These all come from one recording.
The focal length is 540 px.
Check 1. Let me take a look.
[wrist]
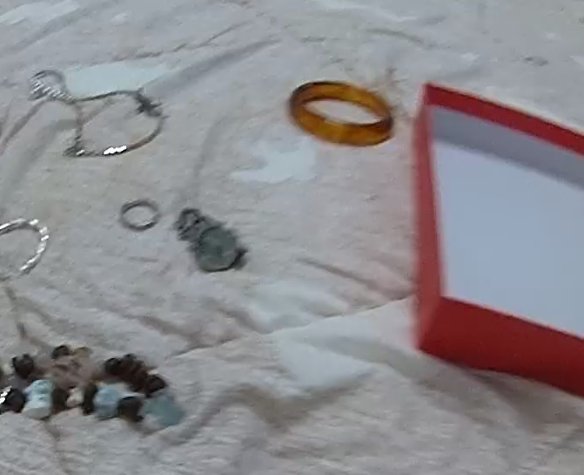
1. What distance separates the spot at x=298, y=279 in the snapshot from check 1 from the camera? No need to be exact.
Depth: 252 millimeters.
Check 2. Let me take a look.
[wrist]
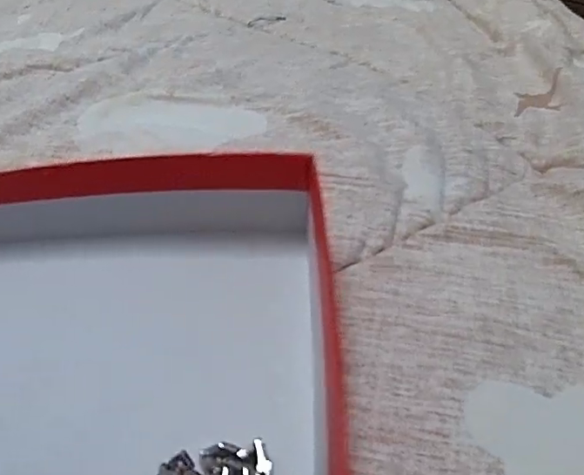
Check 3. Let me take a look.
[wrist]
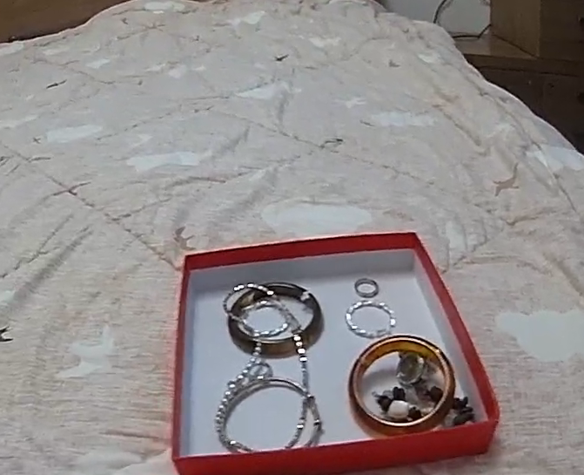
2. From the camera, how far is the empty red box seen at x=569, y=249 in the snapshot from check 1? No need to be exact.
That's 306 millimeters.
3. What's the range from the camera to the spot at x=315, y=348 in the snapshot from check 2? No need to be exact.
176 millimeters.
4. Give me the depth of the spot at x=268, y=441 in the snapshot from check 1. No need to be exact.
It's about 184 millimeters away.
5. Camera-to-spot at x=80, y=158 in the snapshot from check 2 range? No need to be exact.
Estimated at 269 millimeters.
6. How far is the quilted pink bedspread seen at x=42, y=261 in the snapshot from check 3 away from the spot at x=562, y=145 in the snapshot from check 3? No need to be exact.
Close to 675 millimeters.
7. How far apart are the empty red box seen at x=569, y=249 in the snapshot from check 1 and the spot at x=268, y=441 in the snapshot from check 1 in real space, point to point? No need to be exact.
About 232 millimeters.
